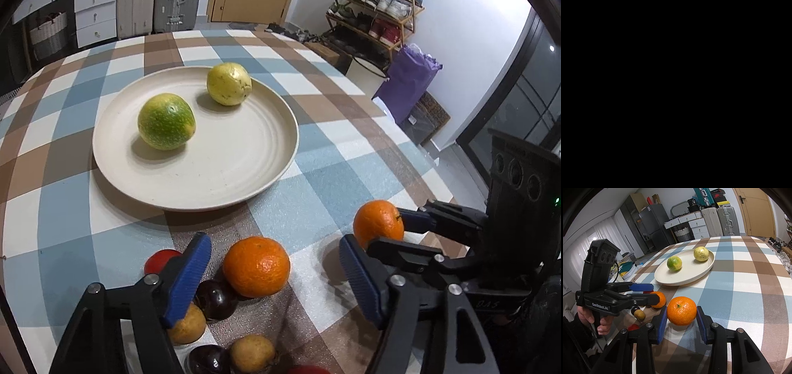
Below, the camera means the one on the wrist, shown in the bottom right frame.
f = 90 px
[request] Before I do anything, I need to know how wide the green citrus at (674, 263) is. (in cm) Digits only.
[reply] 4.9
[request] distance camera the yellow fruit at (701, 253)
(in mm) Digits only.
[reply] 238
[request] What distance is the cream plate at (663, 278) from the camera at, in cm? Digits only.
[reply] 27.8
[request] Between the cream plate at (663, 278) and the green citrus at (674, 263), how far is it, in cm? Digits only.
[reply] 6.1
